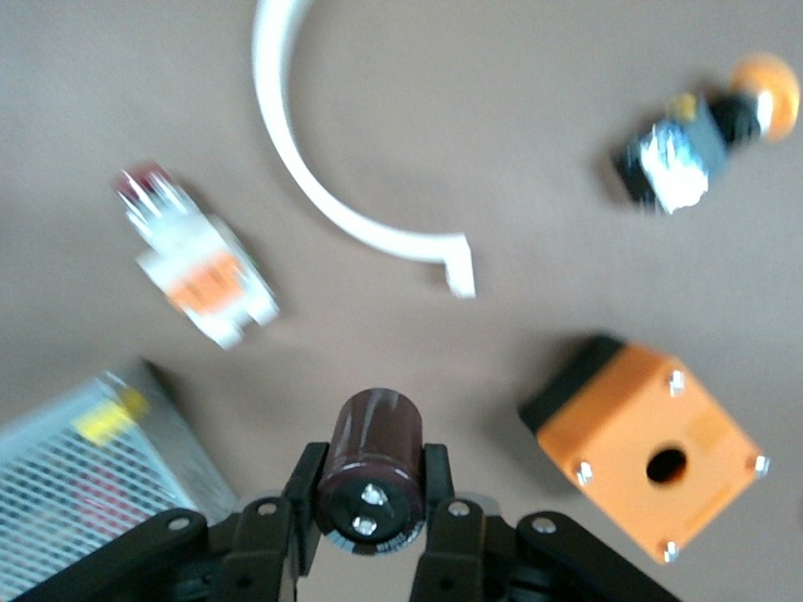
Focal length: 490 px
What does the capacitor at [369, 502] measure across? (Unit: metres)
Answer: 0.027 m
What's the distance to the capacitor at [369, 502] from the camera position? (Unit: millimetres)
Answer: 127 mm
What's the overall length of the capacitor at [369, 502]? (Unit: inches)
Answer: 2.0 in
